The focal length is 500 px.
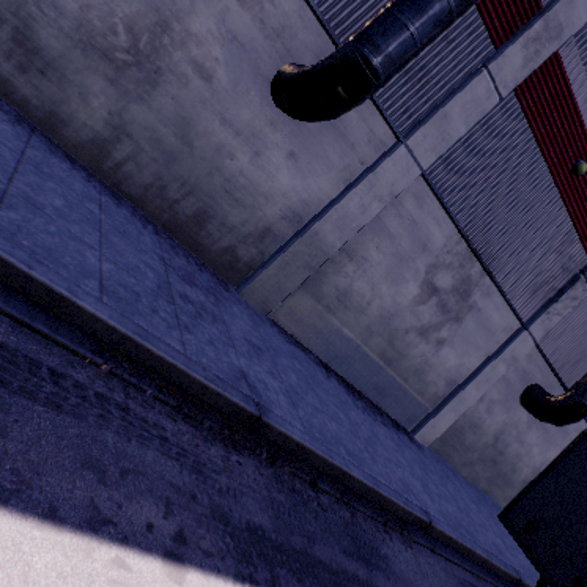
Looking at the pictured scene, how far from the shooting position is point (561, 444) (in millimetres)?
19633

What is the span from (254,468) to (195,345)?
5.81 ft

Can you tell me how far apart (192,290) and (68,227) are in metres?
2.54

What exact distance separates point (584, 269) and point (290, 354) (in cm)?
1020

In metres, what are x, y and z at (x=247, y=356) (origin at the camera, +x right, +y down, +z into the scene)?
(-0.67, 0.99, 8.55)

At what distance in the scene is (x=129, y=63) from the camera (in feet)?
28.3

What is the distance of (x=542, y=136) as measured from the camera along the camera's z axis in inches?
467

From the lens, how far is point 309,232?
11.0 m

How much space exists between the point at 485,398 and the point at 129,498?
1440 centimetres

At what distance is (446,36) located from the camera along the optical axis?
9.87 m

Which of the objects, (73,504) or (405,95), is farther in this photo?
(405,95)

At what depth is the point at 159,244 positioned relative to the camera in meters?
9.33

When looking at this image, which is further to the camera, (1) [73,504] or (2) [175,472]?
(2) [175,472]

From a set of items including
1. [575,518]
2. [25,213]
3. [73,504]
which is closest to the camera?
[73,504]

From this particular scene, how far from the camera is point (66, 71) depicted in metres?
8.47

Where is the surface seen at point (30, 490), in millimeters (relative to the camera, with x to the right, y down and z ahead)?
(-1669, 1259, 3751)

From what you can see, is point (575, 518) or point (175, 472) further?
point (575, 518)

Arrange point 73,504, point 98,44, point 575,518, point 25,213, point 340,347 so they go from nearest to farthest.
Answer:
1. point 73,504
2. point 25,213
3. point 98,44
4. point 575,518
5. point 340,347

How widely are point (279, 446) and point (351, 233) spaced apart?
5506 millimetres

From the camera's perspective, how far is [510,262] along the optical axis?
13.7m

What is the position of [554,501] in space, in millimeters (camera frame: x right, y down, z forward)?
(5232, 4122, 9730)

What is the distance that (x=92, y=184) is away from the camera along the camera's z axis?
28.9 ft

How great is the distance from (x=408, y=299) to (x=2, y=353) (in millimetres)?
10186
